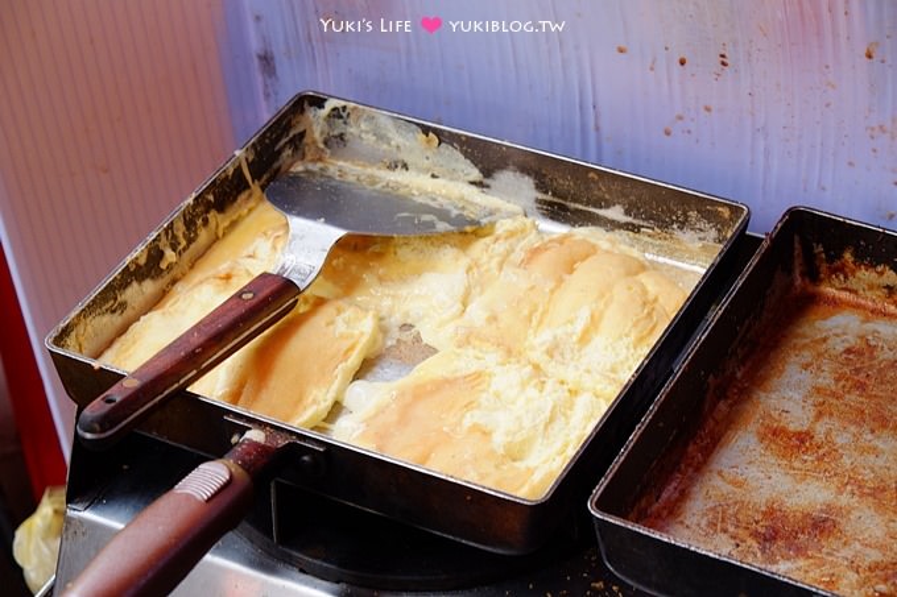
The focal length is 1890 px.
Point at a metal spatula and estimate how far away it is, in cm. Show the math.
Pixel: (267, 291)
Opposite edges: (81, 438), (393, 193)
Size in pixels = √((393 − 81)² + (438 − 193)²) = 397 px
Actual size ≈ 19.2 cm
Depth = focal length × actual size ÷ size in pixels = 1890 × 19.2 ÷ 397 = 91.4 cm
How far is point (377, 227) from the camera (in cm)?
96.5
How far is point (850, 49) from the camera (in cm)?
90.1
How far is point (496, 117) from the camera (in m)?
1.031
